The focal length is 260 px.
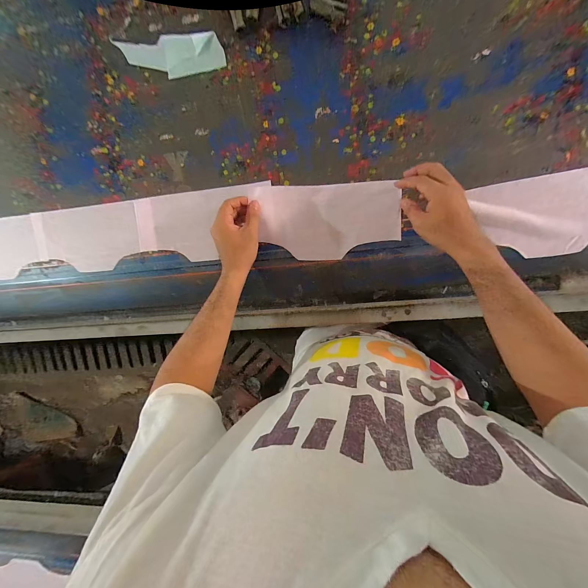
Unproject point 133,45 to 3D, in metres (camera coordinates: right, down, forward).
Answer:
(-0.320, -0.494, 0.524)

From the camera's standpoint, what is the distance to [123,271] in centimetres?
57.4

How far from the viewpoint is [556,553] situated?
160mm

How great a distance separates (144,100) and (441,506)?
0.754 m

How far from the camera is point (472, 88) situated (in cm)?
44.7

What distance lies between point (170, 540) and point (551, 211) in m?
0.669

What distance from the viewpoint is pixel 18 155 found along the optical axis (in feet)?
1.879

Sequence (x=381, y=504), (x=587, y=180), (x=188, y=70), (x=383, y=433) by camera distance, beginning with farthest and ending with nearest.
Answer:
1. (x=188, y=70)
2. (x=587, y=180)
3. (x=383, y=433)
4. (x=381, y=504)

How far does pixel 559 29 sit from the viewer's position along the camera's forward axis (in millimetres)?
427

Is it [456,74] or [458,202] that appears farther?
[456,74]

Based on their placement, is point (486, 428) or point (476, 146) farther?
point (476, 146)

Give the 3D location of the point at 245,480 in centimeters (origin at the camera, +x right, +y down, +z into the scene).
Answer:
(-3.9, 15.1, 21.4)

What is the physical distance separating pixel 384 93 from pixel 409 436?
1.772 feet

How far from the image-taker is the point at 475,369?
50.4 centimetres

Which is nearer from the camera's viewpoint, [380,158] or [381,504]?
[381,504]

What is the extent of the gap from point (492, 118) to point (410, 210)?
22.0 cm

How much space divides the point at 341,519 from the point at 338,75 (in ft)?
2.038

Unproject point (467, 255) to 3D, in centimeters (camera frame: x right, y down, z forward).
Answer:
(24.9, -5.6, 37.9)

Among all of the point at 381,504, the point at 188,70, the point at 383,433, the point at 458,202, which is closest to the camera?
the point at 381,504

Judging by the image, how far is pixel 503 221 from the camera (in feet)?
1.520

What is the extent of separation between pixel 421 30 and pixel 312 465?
0.672 metres

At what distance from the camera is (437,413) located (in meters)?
0.277

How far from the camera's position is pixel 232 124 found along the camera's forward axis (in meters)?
0.510
